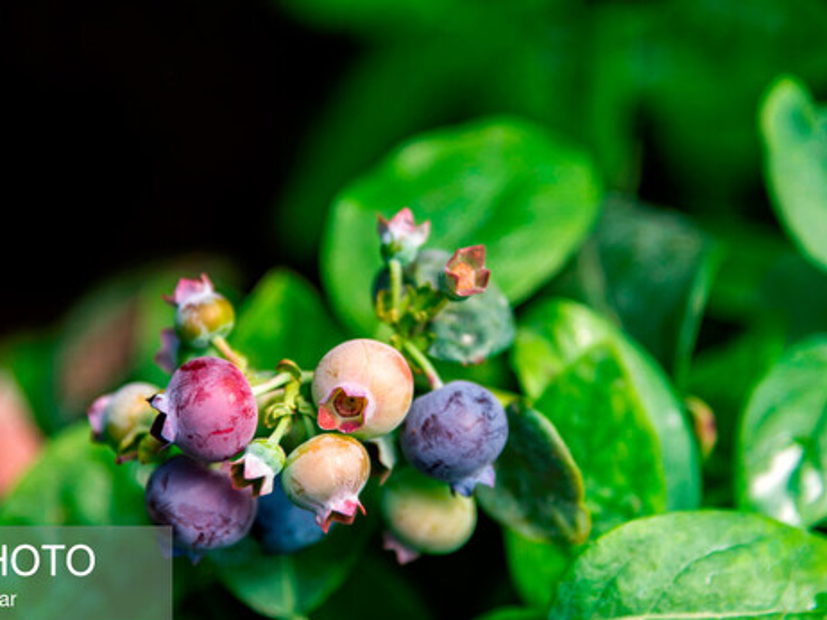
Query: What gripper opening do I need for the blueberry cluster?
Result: About 4.9 centimeters.
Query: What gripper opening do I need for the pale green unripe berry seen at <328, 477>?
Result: About 1.1 centimeters.
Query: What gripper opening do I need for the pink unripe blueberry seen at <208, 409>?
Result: About 1.2 centimeters.
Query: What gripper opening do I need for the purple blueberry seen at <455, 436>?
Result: About 1.3 centimeters.
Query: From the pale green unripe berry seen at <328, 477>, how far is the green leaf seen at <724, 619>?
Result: About 5.5 centimeters.
